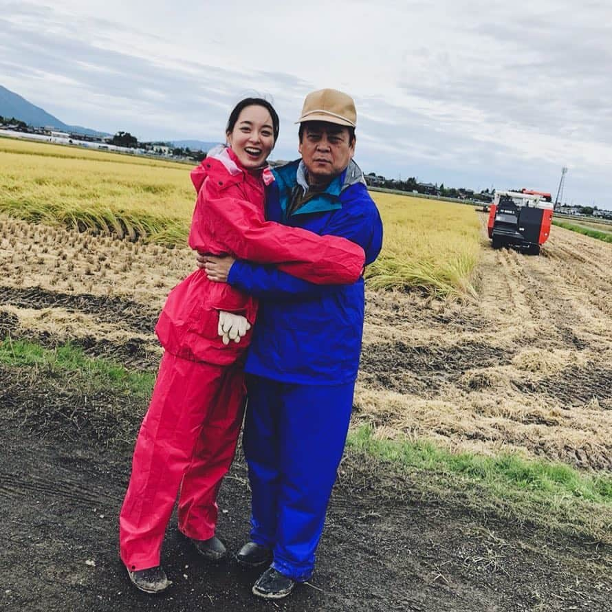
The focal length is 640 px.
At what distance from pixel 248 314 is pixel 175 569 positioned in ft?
3.50

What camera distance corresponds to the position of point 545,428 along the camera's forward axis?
470cm

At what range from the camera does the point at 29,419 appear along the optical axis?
3705mm

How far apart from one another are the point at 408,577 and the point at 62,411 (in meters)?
2.27

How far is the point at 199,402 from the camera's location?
2.37 m

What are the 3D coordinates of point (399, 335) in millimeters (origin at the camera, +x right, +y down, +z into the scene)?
(1009, 317, 6930)

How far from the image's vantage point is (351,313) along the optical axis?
7.78 ft

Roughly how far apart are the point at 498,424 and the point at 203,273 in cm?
310

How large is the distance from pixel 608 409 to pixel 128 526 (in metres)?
4.44

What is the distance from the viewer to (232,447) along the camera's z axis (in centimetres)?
265

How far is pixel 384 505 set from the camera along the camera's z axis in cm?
322

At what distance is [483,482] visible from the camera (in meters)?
3.56

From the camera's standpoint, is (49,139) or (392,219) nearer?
(392,219)

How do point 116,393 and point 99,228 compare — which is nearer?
point 116,393

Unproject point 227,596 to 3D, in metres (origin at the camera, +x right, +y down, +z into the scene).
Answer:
(-0.29, 1.08, 2.39)

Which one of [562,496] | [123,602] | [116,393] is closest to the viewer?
[123,602]

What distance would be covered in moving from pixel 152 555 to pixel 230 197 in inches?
53.1

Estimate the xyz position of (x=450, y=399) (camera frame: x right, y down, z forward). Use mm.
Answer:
(1170, 757, 5195)

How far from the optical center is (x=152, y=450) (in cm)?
235

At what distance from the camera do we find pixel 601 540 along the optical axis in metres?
3.08

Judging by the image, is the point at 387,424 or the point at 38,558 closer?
the point at 38,558

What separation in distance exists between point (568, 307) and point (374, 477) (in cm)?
725

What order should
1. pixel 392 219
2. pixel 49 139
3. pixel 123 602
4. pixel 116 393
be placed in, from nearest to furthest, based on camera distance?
pixel 123 602
pixel 116 393
pixel 392 219
pixel 49 139
